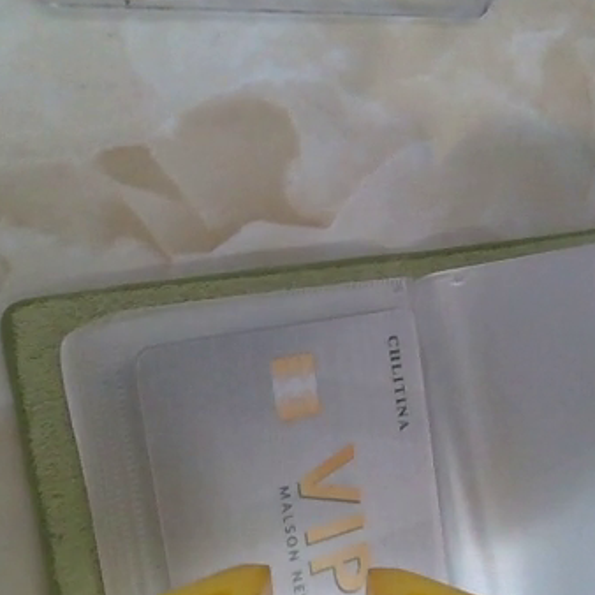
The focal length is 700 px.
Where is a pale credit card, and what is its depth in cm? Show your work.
Position in the image: (287, 439)
Edges: (169, 567), (439, 527)
Apparent size = √((439 - 169)² + (567 - 527)²) = 273 px
Actual size ≈ 5.3 cm
Distance from the camera = focal length × actual size / apparent size = 700 × 5.3 / 273 = 13.6 cm
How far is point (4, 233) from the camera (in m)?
0.108
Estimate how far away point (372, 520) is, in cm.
13.0
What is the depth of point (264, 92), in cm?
13.3
